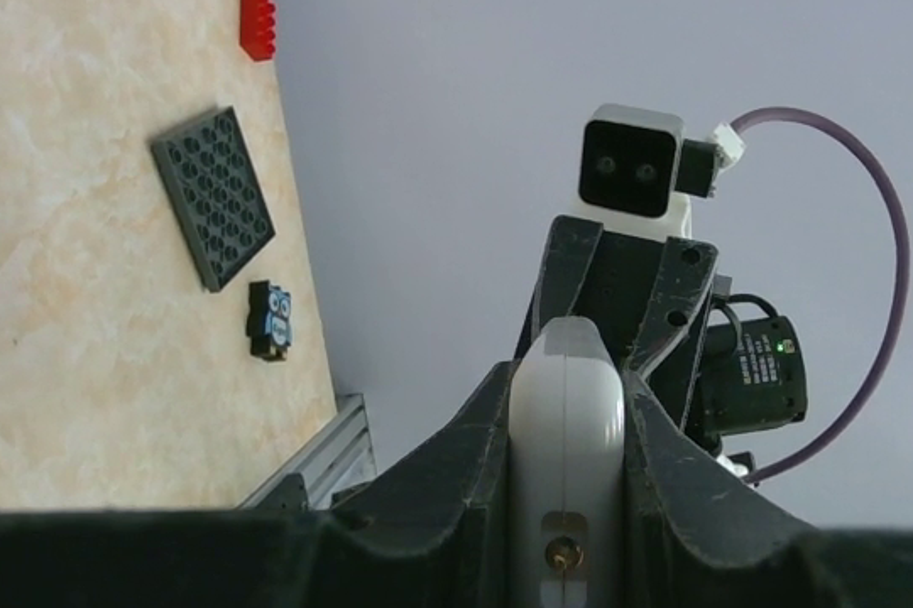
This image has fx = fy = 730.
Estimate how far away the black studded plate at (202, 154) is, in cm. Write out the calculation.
True size: about 13.1 cm
Edges: (189, 121), (242, 267)
Apparent size = sqrt((242 - 189)^2 + (267 - 121)^2) = 155 px
Distance from the camera = focal length * true size / apparent size = 730 * 13.1 / 155 = 61.7 cm
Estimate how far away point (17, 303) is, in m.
0.409
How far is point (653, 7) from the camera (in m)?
0.824
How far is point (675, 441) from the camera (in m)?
0.105
